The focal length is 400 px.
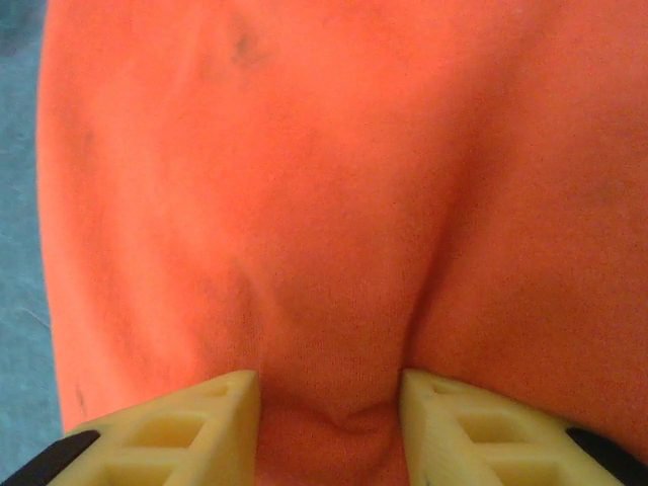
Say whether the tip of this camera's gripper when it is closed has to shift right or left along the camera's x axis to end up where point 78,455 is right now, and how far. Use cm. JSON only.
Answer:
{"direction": "left", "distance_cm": 3.7}

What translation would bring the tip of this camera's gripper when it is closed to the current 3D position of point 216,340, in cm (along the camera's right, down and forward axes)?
(-3.0, -0.8, 1.2)

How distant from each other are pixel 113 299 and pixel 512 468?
13.0 centimetres

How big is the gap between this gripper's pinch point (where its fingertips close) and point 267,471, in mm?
25

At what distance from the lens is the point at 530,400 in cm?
7.3

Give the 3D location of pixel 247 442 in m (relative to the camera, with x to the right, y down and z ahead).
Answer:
(-0.017, 0.042, 0.082)

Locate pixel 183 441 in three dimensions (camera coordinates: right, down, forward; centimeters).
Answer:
(-2.6, 3.7, 7.2)

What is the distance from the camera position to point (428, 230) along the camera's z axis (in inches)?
3.20

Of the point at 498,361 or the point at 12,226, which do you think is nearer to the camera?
the point at 498,361

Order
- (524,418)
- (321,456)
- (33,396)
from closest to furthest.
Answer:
(524,418)
(321,456)
(33,396)

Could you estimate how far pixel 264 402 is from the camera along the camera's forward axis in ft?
0.32

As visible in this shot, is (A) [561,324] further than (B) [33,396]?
No

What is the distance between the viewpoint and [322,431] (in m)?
0.09

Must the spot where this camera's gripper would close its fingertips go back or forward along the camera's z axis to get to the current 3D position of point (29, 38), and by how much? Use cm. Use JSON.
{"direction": "forward", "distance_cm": 13.0}

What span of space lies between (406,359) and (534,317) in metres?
0.03

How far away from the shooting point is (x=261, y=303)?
0.10m

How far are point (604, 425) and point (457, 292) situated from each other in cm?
3.2

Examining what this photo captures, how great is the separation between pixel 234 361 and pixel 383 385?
0.129 ft

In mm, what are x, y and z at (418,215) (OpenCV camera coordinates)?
(19, -5, 82)

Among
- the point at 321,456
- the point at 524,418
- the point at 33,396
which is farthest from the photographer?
the point at 33,396

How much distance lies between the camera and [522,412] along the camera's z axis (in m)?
0.07

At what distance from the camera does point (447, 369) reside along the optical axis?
8.2 centimetres

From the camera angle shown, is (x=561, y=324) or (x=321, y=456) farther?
(x=321, y=456)

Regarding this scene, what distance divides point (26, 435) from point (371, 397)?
0.789ft

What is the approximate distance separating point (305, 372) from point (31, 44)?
25.2 centimetres

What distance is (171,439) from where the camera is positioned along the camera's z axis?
2.84 inches

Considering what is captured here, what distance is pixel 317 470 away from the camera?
0.09 m
